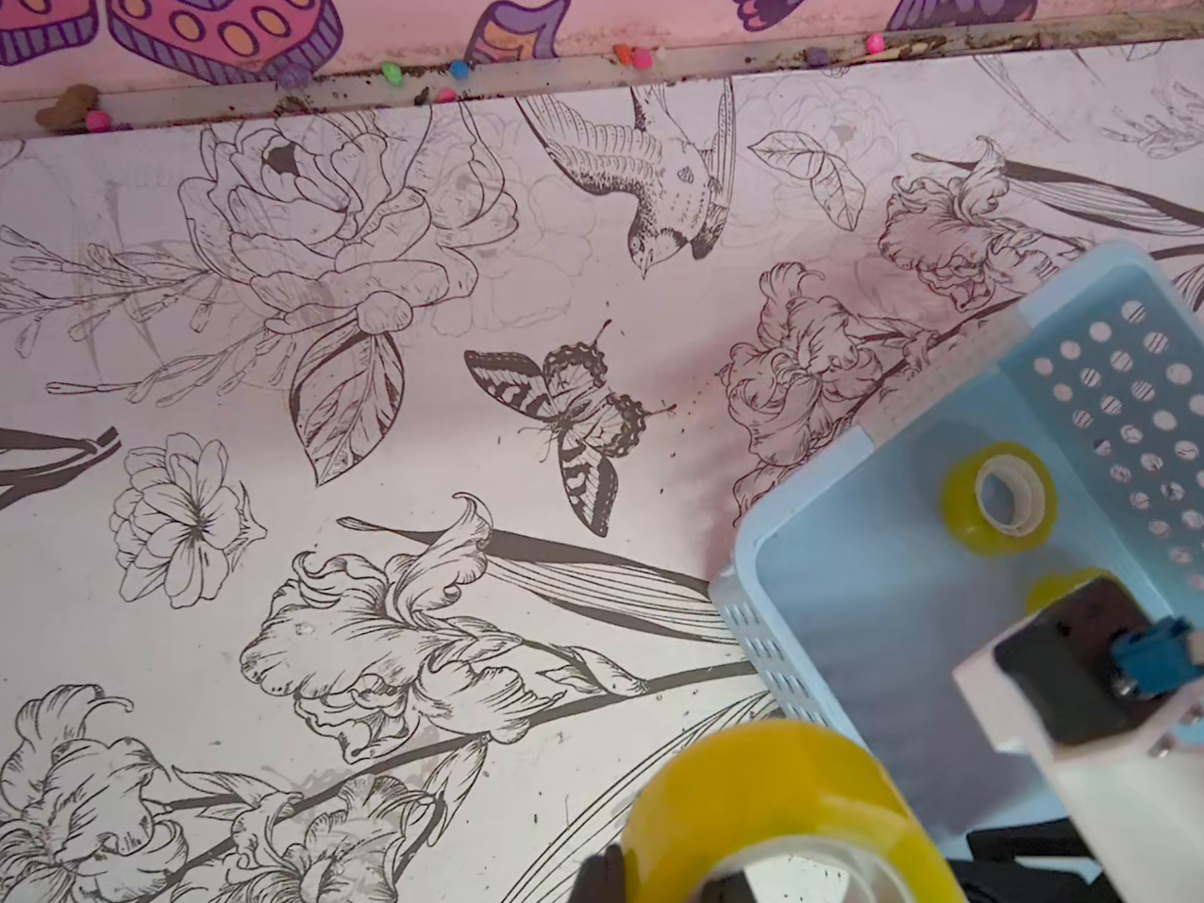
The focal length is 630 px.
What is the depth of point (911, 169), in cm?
33.6
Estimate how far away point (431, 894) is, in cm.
24.5
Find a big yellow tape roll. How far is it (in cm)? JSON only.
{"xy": [773, 787], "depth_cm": 8.5}
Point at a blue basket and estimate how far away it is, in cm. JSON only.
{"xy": [855, 598], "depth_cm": 29.1}
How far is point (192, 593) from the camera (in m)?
0.25
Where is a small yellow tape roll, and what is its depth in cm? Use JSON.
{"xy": [993, 531], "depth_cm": 29.8}
